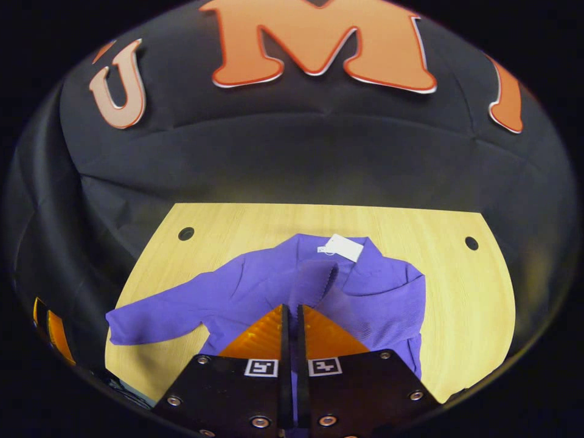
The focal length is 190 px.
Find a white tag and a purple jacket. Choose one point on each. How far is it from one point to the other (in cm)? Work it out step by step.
White tag: pixel (341, 247), depth ~ 44.1 cm
Purple jacket: pixel (261, 286), depth ~ 37.7 cm
Offset across the image ~ 19.9 cm
Depth offset = 44.1 - 37.7 = 6.4 cm
Distance = sqrt(offset across the image**2 + depth offset**2) = sqrt(19.9**2 + 6.4**2) = 20.9 cm
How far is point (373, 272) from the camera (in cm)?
38.3
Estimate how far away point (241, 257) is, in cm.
44.5
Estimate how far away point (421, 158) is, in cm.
32.1
